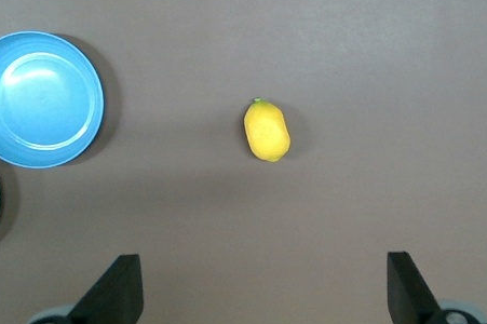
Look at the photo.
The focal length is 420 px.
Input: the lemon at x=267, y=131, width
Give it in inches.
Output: 2.3
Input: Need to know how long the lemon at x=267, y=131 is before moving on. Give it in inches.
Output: 3.6
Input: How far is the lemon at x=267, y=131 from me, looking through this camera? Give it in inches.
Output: 22.3
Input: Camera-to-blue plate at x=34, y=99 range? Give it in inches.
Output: 24.0
